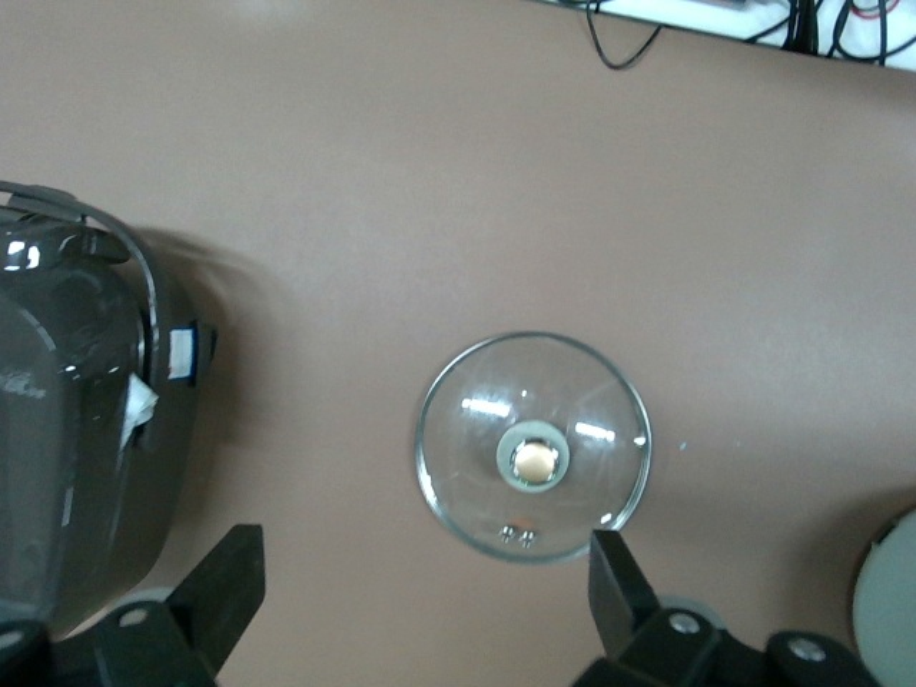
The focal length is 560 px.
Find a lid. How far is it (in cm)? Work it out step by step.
Position in the image: (536, 437)
Edges: (417, 447), (650, 447)
Size in the image = 650 - 417 = 233 px
Actual size ≈ 24.0 cm
Distance = focal length × actual size / size in the image = 560 × 24.0 / 233 = 57.7 cm
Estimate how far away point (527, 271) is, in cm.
57.3
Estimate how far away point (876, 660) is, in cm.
51.1
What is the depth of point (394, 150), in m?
0.579
